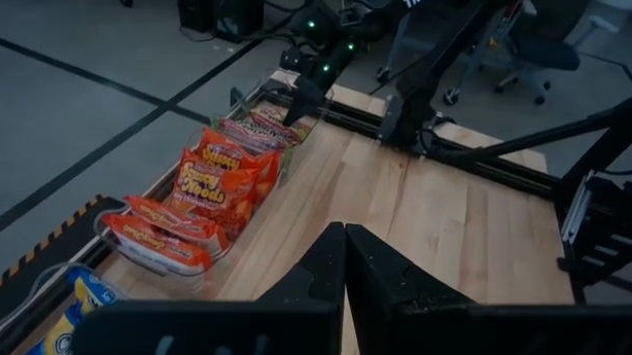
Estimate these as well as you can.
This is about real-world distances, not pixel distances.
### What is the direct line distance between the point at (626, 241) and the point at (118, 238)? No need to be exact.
98cm

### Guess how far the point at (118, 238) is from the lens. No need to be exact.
40cm

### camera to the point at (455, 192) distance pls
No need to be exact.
72cm

